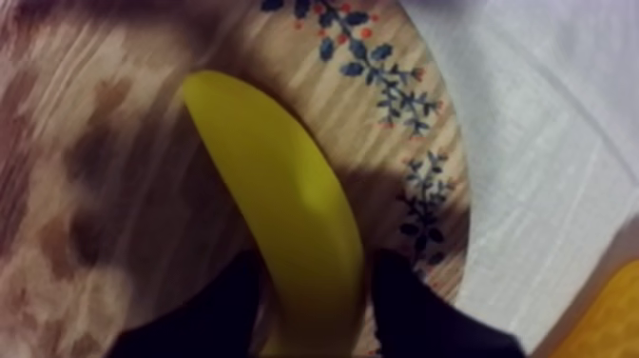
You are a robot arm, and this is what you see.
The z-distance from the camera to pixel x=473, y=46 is 13cm.
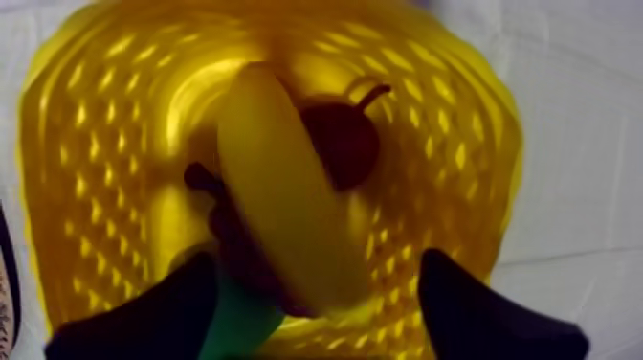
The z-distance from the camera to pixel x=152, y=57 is 14cm.
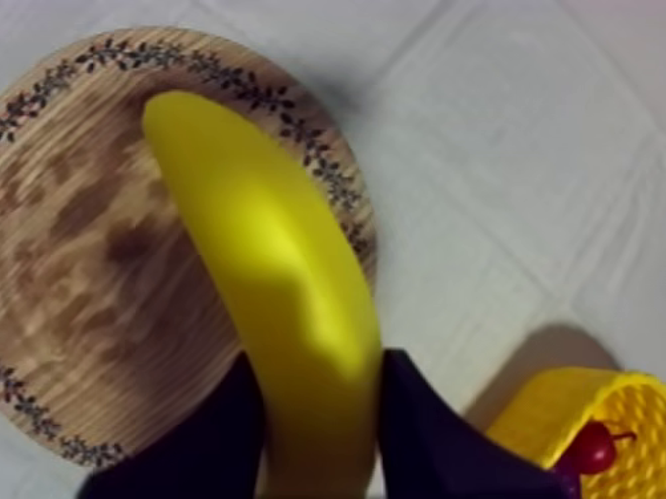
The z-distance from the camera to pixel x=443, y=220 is 36cm.
